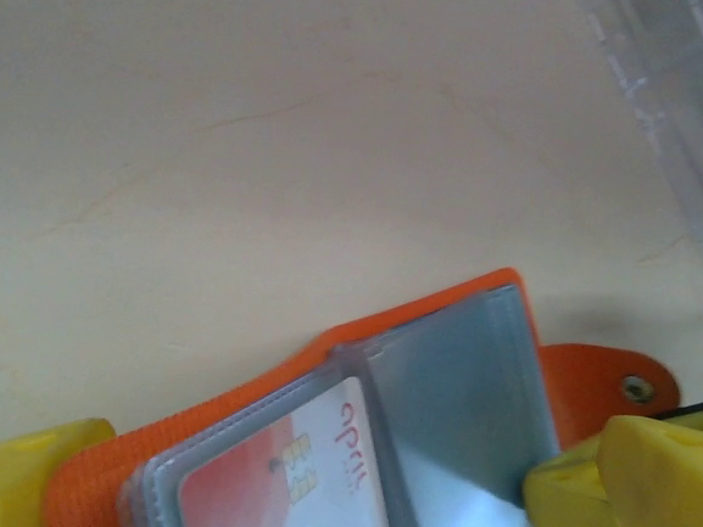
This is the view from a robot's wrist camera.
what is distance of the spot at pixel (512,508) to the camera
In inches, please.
5.6
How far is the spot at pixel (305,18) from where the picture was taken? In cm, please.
13.8
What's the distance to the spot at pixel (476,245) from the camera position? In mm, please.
157
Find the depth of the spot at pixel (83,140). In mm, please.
110
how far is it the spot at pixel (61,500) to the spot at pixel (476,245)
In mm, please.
127
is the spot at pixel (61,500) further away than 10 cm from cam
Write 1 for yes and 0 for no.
0
